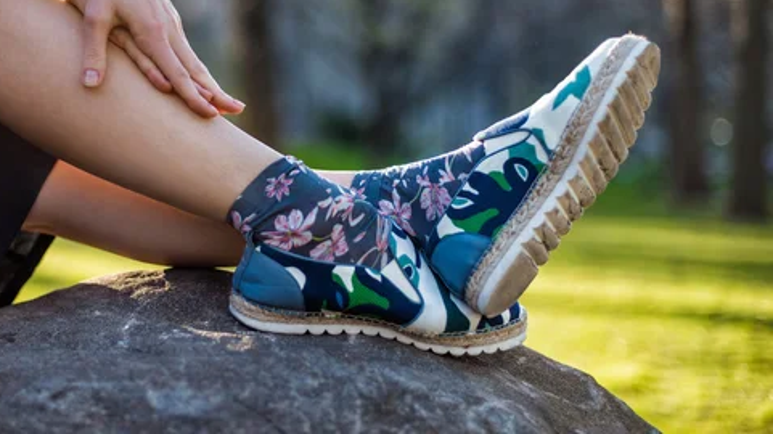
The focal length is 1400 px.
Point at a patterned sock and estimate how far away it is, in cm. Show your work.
Pixel: (310, 216)
Endpoints: (241, 193), (386, 243)
Apparent size = sqrt((386 - 241)^2 + (243 - 193)^2) = 153 px
Real size ≈ 12.6 cm
Distance from the camera = focal length * real size / apparent size = 1400 * 12.6 / 153 = 115.3 cm
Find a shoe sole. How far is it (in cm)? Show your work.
Pixel: (378, 328)
Endpoints: (233, 315), (523, 341)
Apparent size = sqrt((523 - 233)^2 + (341 - 315)^2) = 291 px
Real size ≈ 24.2 cm
Distance from the camera = focal length * real size / apparent size = 1400 * 24.2 / 291 = 116.4 cm
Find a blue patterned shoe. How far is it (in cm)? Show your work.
Pixel: (365, 299)
Endpoints: (233, 280), (523, 325)
Apparent size = sqrt((523 - 233)^2 + (325 - 280)^2) = 293 px
Real size ≈ 24.1 cm
Distance from the camera = focal length * real size / apparent size = 1400 * 24.1 / 293 = 115.2 cm
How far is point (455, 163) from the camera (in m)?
1.219
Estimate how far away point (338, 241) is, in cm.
115.1
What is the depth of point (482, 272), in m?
1.143
